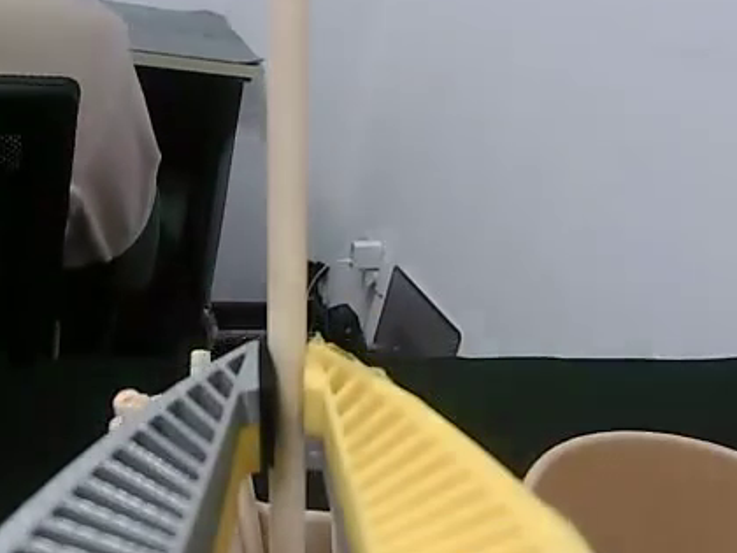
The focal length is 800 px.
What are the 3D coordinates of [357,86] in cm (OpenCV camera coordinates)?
(-2.2, -36.9, 153.2)

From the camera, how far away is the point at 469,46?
48.35 inches

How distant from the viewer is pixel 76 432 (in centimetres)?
42.6

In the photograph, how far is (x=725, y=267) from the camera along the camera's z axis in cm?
86.0

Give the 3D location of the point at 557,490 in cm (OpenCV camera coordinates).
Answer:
(3.8, 4.3, 16.6)

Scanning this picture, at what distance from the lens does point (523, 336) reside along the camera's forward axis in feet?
3.749

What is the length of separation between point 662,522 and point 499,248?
1.017 metres

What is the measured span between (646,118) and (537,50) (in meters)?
0.221

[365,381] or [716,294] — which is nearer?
[365,381]

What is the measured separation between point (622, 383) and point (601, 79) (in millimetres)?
520

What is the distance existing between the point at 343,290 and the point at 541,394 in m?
1.077

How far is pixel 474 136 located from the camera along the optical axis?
48.22 inches

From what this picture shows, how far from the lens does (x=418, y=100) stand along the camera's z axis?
1.355 metres

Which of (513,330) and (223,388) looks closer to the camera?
(223,388)

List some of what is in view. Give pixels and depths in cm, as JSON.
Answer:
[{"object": "white wall", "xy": [625, 71], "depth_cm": 96.4}]

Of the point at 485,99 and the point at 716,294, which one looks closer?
the point at 716,294

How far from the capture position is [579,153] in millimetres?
1031

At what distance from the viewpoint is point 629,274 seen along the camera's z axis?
97.1 centimetres
